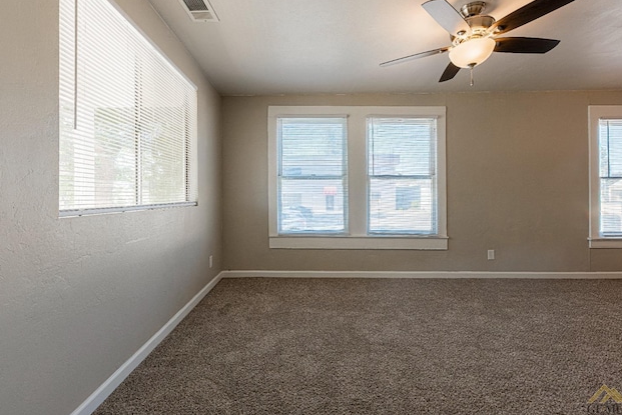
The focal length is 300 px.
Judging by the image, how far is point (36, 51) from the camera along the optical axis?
3.88 ft

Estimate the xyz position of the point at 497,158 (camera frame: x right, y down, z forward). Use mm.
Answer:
(2354, -619, 3718)

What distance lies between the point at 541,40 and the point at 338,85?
199 cm

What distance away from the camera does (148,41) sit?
1995 millimetres

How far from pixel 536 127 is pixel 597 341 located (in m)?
2.63

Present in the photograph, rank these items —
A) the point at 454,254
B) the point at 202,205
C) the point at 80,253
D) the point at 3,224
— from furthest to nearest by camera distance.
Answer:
1. the point at 454,254
2. the point at 202,205
3. the point at 80,253
4. the point at 3,224

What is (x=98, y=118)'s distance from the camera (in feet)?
5.16

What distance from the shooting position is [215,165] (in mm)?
3571

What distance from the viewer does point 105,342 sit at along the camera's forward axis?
1.60 metres

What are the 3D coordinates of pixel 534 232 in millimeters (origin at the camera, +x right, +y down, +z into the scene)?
(2827, 318, 3721)

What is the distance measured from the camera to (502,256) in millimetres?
3755

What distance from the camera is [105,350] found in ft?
5.23

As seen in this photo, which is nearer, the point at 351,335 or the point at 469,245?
the point at 351,335

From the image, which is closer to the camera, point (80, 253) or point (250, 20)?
point (80, 253)

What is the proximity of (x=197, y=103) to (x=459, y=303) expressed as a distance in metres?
3.27

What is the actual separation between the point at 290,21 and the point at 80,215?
1.88 metres

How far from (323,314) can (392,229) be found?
1.62 m

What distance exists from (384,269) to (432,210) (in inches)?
38.6

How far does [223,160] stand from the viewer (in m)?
3.83

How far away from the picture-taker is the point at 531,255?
3.73 meters

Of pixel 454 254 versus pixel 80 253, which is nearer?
pixel 80 253

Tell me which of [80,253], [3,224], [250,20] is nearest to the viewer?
[3,224]

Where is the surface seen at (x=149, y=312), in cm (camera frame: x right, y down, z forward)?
(-111, 72, 204)
